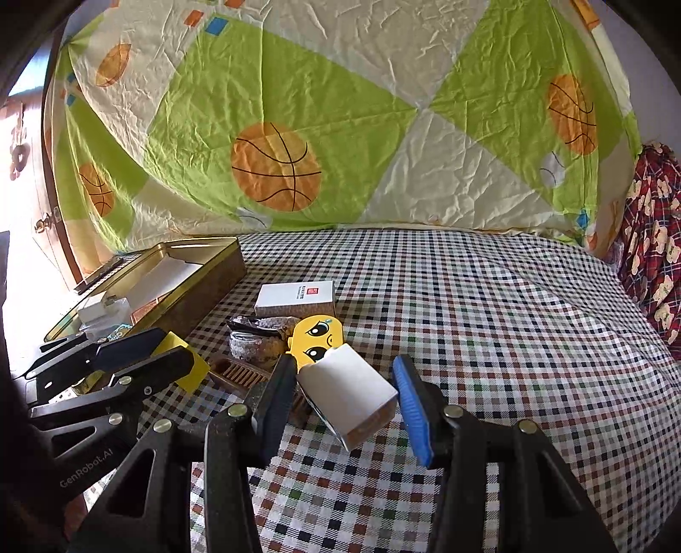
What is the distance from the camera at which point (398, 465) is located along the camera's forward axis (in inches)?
5.11

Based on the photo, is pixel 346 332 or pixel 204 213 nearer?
pixel 346 332

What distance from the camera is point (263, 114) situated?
325 millimetres

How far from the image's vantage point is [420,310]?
0.827ft

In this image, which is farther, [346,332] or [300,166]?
[300,166]

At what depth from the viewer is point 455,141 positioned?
0.326m

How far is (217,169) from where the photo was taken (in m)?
0.381

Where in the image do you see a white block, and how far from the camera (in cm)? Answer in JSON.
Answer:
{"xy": [349, 389], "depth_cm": 10.8}

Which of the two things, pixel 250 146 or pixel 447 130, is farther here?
pixel 250 146

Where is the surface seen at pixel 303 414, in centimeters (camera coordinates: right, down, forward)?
(-2.7, 8.1, 16.0)

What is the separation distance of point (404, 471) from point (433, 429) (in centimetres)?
8.4

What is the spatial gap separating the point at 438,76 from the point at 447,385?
1.338 feet

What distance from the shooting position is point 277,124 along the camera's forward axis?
13.23 inches

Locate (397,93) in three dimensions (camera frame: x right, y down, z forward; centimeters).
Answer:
(7.9, -29.3, 29.7)

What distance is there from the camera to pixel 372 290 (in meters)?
0.289

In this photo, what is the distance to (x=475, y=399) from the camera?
0.161m

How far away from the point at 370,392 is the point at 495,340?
0.163 m

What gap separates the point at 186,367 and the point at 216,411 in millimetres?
62
